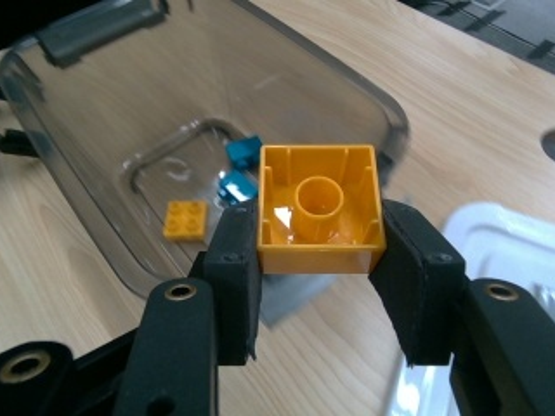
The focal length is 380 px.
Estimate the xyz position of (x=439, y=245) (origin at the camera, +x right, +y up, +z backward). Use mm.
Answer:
(33, -8, -76)

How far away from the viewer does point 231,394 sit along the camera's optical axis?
0.814 ft

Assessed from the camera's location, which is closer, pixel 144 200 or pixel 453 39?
pixel 144 200

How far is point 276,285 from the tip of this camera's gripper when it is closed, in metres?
0.07

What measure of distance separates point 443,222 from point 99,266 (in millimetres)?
280

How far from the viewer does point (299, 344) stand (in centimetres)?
26.2

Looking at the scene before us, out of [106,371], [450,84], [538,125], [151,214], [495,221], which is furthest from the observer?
[450,84]

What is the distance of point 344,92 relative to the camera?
0.22 meters

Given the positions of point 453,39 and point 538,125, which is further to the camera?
point 453,39

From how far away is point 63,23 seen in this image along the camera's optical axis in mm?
275

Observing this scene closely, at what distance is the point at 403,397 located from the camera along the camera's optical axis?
9.07 inches

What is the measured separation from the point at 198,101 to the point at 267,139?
85 millimetres

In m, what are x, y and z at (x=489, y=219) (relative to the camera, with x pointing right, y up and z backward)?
(0.167, -0.009, -0.291)

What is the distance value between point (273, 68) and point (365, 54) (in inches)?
7.75

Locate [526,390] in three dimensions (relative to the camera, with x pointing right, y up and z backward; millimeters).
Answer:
(32, -23, -47)

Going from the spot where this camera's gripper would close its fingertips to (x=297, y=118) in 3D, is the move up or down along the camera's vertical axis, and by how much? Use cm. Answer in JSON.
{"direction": "up", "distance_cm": 7.4}

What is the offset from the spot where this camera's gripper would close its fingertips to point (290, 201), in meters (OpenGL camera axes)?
(-0.008, 0.008, -0.002)

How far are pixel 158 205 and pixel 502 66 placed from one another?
0.38 meters

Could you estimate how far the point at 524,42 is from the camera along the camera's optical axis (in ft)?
4.61

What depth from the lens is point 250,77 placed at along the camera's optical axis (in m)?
0.30

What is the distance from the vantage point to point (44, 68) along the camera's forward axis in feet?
0.89

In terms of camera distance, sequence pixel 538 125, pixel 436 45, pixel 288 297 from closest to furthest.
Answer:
pixel 288 297
pixel 538 125
pixel 436 45

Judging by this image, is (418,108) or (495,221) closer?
(495,221)

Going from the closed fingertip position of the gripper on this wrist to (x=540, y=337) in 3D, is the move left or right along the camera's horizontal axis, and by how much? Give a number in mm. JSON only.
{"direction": "right", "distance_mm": 28}

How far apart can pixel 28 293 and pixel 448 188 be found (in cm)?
35.2

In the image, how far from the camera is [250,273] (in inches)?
3.04

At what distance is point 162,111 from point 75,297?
18.1 cm
